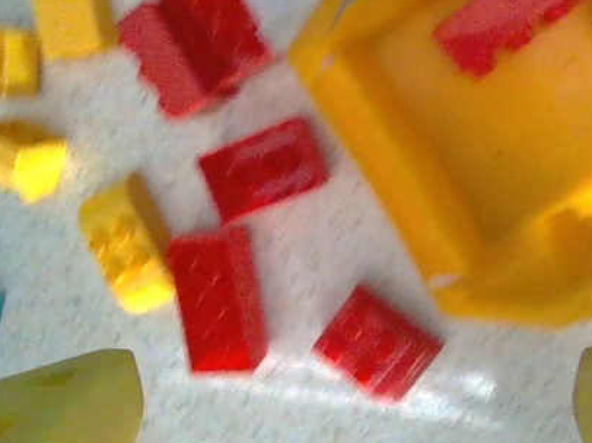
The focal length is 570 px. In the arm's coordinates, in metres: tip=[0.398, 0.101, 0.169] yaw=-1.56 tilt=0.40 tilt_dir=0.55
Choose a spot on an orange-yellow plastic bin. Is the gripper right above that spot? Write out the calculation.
Orange-yellow plastic bin: at (375, 159)
Where the gripper would land: (424, 223)
Error right in the picture ≈ -0.017 m
Error up in the picture ≈ 0.022 m
Picture right, in the arm's axes = (cos(yaw), sin(yaw)) = (cos(-1.56), sin(-1.56)) = (0.011, -1.000)
Picture up, in the arm's axes = (-sin(yaw), cos(yaw)) = (1.000, 0.011)
Move = error right × picture right + error up × picture up = -0.017 × (0.011, -1.000) + 0.022 × (1.000, 0.011) = (0.022, 0.017) m
New position = tip + move = (0.398, 0.101) + (0.022, 0.017) = (0.420, 0.118) m
Distance to move = √(0.022² + 0.017²) = 0.028 m
Lined up (within 0.02 m)? 0.028 ≥ 0.02, so no
